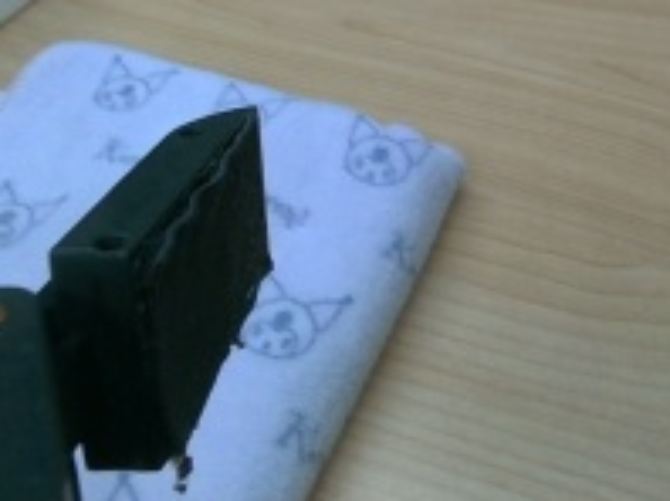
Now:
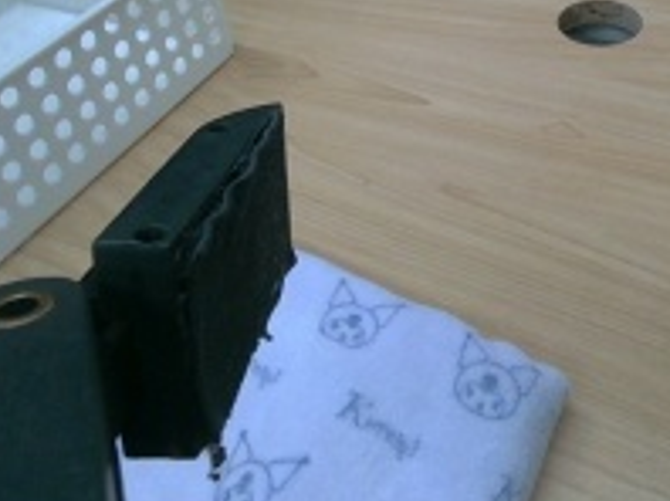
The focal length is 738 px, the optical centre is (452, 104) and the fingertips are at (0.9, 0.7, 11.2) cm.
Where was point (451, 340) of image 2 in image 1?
[341, 123]
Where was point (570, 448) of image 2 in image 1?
[466, 224]
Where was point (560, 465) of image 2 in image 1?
[456, 238]
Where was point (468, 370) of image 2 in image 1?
[359, 146]
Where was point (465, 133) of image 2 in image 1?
out of view
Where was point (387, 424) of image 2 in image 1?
[276, 198]
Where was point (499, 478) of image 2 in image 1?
[389, 235]
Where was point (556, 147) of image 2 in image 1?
out of view
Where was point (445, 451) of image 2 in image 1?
[335, 216]
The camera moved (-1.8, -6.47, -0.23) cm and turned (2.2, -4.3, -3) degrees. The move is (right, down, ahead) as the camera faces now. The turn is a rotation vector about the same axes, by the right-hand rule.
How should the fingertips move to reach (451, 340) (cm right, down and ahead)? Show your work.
Match in image 1: (341, 123)
Lens distortion: small
With the camera's turn undone = (341, 123) rotated by (-2.2, 4.3, 3) degrees = (395, 147)
Shift in y = 147 - 340 = -193 px
Pixels from centre = 147 - 104 = 43 px
Depth = (focal length · move down - pixels from centre · move ahead) / shift = (738 · (-6.47) - 43 · (-0.23)) / (-193) = (-4774.86 - (-9.89)) / (-193) = -4764.97 / (-193) = 24.7 cm
Right of the camera = (x - centre x) · depth / focal length = (451 - 452) · 24.7 / 738 = 0.0 cm
Down from the camera = (y - centre y) · depth / focal length = (340 - 104) · 24.7 / 738 = 7.9 cm
From the fingertips = (right, down, depth) - fingertips = (0.0, 7.9, 24.7) - (0.9, 0.7, 11.2) = (-0.9, 7.2, 13.5) cm
Is that point where the fingertips would close? no
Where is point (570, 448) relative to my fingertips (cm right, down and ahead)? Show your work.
Match in image 1: (466, 224)
Lens distortion: small
With the camera's turn undone = (466, 224) rotated by (-2.2, 4.3, 3) degrees = (515, 256)
Shift in y = 256 - 448 = -192 px
Pixels from centre = 256 - 104 = 152 px
Depth = (focal length · move down - pixels from centre · move ahead) / shift = (738 · (-6.47) - 152 · (-0.23)) / (-192) = (-4774.86 - (-34.96)) / (-192) = -4739.9 / (-192) = 24.7 cm
Right of the camera = (x - centre x) · depth / focal length = (570 - 452) · 24.7 / 738 = 3.9 cm
Down from the camera = (y - centre y) · depth / focal length = (448 - 104) · 24.7 / 738 = 11.5 cm
From the fingertips = (right, down, depth) - fingertips = (3.9, 11.5, 24.7) - (0.9, 0.7, 11.2) = (3.0, 10.8, 13.5) cm
Is that point where the fingertips would close? no
